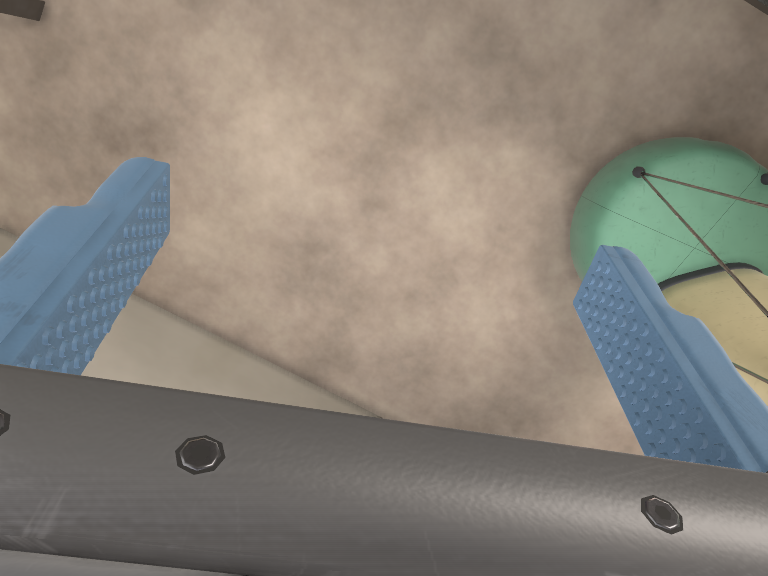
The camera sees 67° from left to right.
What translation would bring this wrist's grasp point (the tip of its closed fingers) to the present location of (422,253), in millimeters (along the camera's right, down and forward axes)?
(116, -91, 1594)

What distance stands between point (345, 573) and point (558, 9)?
172.4cm

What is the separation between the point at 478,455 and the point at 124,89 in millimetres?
1838

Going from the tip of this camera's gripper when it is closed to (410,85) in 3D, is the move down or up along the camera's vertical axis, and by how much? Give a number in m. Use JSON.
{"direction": "up", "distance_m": 0.548}

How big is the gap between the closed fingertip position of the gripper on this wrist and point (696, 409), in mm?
81

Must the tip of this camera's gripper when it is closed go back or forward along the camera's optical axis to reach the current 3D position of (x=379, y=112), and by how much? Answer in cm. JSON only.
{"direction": "forward", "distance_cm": 147.5}

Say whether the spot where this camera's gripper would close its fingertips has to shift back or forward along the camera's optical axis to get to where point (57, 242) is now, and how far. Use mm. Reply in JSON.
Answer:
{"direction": "back", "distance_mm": 49}

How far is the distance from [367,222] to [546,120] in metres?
0.58

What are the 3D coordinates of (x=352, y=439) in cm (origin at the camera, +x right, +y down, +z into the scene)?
(-0.3, 1.7, 6.4)

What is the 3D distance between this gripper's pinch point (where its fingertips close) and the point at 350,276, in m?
1.63

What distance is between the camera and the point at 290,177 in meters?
1.70

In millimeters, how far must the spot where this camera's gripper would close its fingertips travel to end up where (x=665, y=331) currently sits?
70

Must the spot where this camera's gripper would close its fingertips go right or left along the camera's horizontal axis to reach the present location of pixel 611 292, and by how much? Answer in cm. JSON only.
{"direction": "right", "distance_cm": 5.6}

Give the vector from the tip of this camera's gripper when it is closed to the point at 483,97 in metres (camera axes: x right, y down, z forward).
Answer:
(0.275, -0.515, 1.450)

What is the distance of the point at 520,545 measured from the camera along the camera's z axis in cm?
5.7

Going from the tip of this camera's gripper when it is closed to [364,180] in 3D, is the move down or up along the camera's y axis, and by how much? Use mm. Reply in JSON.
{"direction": "up", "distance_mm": 301}

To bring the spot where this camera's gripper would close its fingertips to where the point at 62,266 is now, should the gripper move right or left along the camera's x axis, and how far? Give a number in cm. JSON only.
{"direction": "left", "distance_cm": 5.5}

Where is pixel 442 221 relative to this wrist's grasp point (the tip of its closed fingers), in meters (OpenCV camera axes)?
(0.173, -0.184, 1.562)

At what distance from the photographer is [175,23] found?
1.58 meters

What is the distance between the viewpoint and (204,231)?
175.7 centimetres
